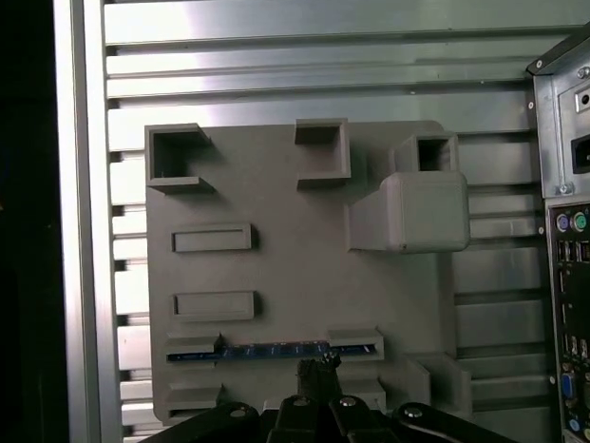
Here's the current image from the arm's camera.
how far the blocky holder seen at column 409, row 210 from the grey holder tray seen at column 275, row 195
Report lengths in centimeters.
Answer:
Best guess: 14.9 cm.
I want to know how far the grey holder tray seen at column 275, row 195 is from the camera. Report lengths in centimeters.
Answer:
I'd estimate 27.0 cm.
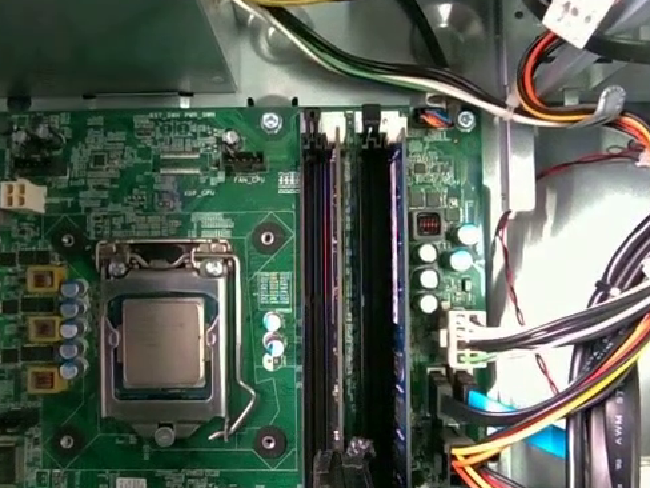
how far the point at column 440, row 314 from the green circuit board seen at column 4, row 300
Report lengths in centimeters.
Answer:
Best guess: 16.1 cm.
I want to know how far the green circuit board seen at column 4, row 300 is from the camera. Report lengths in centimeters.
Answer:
I'd estimate 19.2 cm.
